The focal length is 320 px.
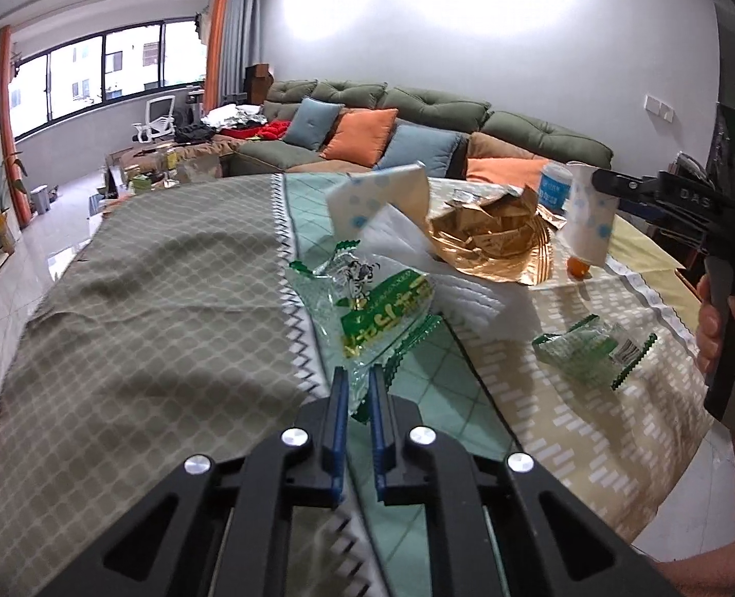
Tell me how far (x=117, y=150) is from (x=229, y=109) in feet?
6.630

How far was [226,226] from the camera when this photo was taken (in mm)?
242

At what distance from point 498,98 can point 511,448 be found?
6.041 feet

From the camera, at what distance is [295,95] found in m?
2.146

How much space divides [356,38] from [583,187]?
252.5cm

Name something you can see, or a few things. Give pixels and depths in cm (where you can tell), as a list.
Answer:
- orange peel [578,267]
- crumpled gold bag [493,236]: 19.9 cm
- clear green snack wrapper [375,305]

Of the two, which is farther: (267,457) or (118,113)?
(118,113)

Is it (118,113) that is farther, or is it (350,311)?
(118,113)

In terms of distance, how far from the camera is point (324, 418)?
85 millimetres

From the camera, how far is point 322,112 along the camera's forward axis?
1.814 metres

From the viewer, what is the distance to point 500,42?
121.1cm

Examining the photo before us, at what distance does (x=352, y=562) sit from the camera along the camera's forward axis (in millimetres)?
86

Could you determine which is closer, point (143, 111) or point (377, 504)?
point (377, 504)

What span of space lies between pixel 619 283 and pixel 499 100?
62.90 inches

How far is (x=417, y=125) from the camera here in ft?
4.980

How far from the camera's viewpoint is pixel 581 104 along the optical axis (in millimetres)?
1082

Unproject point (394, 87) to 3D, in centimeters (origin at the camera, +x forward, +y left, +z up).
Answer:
(168.2, -17.6, 133.7)

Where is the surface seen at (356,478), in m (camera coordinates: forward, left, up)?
(0.116, 0.004, -0.074)
